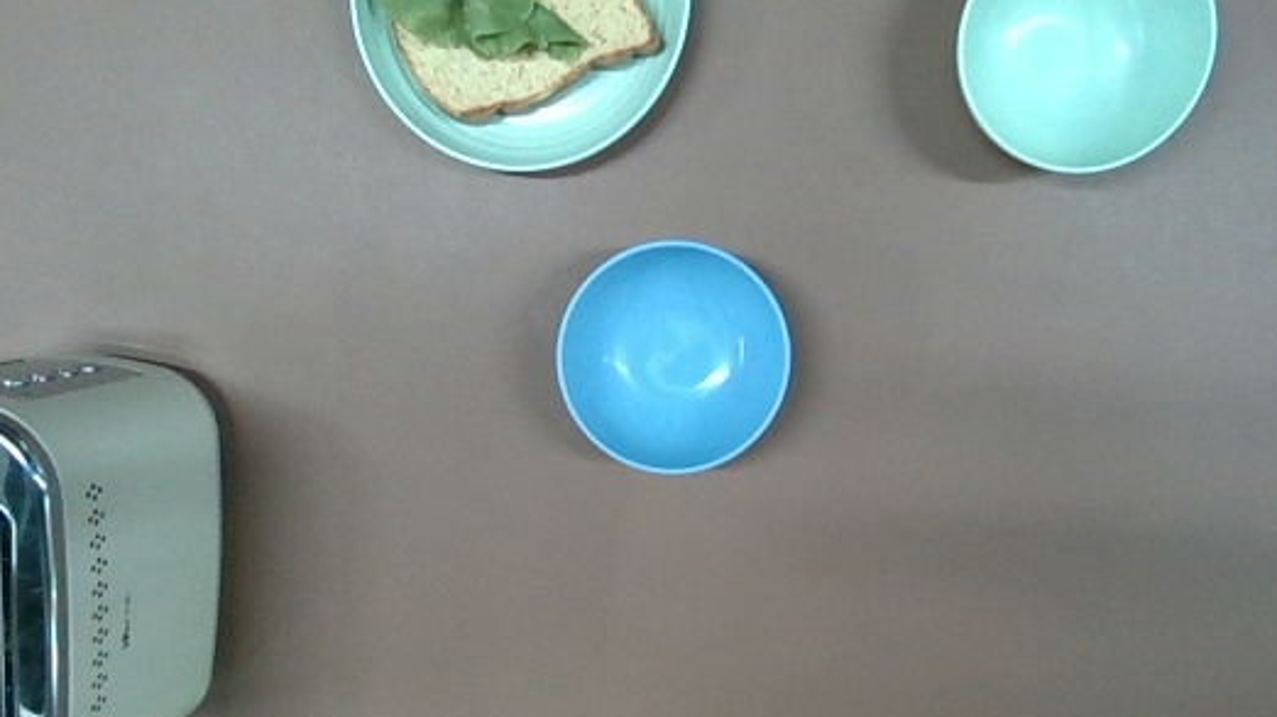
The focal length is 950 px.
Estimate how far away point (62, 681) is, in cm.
48.0
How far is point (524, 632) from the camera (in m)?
0.640
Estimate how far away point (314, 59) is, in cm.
58.3
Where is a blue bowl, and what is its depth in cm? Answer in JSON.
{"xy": [676, 348], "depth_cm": 58.8}
